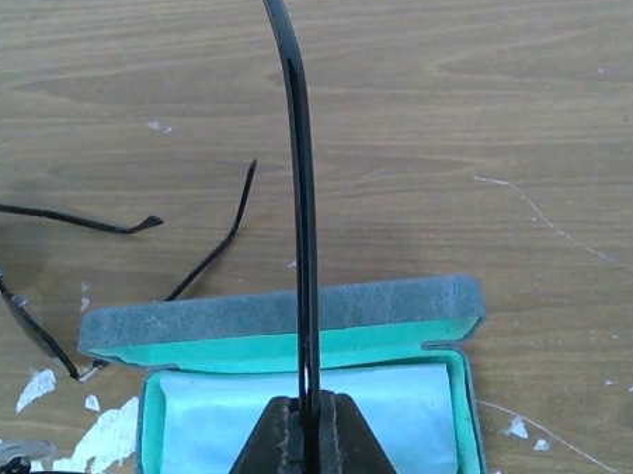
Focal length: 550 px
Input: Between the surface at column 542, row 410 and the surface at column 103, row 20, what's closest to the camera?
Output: The surface at column 542, row 410 is in front.
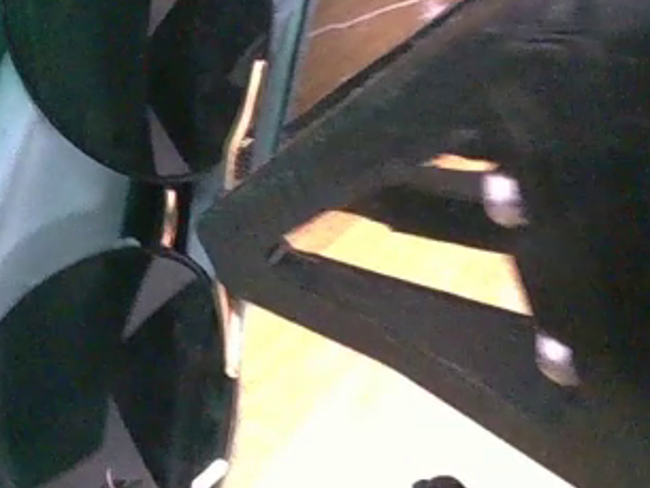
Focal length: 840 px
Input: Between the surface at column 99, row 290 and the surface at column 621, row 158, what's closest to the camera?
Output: The surface at column 621, row 158 is in front.
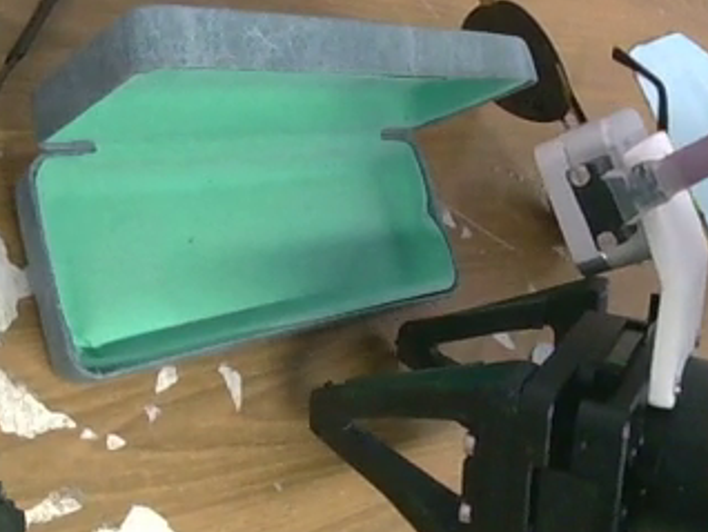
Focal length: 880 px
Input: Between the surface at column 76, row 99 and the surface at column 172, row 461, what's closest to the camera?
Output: The surface at column 76, row 99 is in front.
